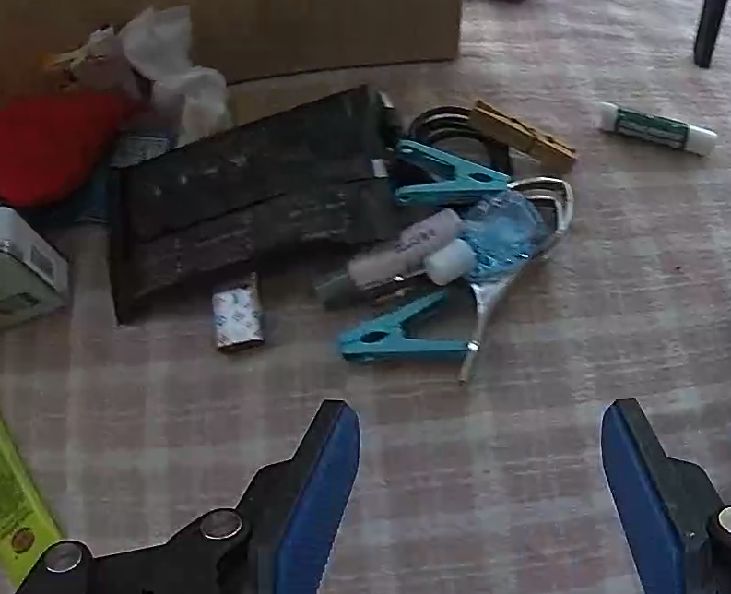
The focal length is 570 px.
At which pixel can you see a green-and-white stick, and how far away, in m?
(652, 125), 0.267 m

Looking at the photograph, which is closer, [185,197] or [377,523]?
[377,523]

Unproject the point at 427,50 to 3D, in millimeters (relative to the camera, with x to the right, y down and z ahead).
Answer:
(31, -140, 300)

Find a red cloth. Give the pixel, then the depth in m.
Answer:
(21, 153), 0.233 m

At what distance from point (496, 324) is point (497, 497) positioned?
76mm

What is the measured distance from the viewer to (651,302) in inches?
9.61

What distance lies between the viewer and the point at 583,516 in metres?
0.212

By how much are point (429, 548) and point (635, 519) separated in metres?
0.145

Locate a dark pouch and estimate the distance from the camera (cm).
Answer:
(244, 209), 24.4 cm

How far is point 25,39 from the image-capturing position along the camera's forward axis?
0.261 m

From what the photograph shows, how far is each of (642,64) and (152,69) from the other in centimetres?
28.9

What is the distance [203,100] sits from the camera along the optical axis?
10.37 inches

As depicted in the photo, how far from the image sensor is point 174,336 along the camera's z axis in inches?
10.05

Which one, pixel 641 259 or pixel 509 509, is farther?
pixel 641 259

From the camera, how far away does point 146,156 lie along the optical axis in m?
0.291

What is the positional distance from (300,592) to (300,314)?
180 millimetres

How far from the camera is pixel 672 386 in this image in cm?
22.8

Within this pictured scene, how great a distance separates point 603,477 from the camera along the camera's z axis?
21.7cm

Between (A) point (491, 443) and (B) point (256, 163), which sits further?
(B) point (256, 163)

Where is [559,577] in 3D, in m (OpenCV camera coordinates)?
(0.074, 0.117, 0.203)
